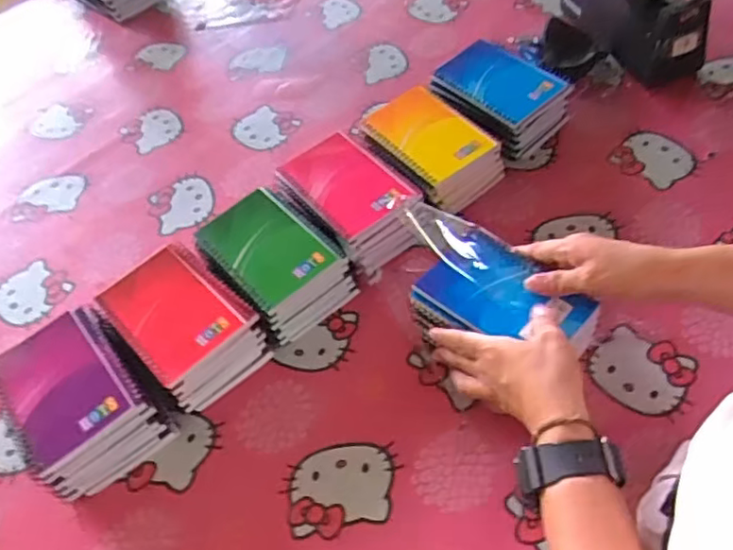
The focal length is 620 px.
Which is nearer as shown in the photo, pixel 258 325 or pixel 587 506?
pixel 587 506

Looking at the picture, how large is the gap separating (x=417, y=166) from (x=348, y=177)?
0.071 metres

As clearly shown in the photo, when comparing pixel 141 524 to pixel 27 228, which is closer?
pixel 141 524

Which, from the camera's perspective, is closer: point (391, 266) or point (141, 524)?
point (141, 524)

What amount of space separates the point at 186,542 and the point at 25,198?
0.479m

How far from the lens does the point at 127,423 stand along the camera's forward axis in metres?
0.506

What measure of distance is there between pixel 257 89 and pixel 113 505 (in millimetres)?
535

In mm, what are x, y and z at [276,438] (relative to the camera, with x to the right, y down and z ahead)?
(-75, 138, 526)

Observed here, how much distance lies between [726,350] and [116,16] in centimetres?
94.6

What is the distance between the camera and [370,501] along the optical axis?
483mm

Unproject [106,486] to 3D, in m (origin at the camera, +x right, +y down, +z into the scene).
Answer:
(-0.214, 0.175, 0.526)

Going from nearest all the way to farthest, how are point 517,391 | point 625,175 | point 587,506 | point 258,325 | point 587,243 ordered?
point 587,506
point 517,391
point 587,243
point 258,325
point 625,175

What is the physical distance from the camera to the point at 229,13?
960mm

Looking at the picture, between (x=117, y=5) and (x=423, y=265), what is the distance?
0.697 meters

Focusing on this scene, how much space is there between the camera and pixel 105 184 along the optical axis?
763 millimetres

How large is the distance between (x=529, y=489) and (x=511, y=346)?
0.335 ft

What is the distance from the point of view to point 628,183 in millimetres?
628

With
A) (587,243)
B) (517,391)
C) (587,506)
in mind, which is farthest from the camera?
(587,243)

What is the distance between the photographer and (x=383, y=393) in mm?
535

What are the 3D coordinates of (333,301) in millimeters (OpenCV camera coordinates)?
(-30, 25, 586)

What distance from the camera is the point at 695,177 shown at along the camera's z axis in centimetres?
62.0

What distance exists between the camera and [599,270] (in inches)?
18.04

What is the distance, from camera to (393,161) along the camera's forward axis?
2.058 ft
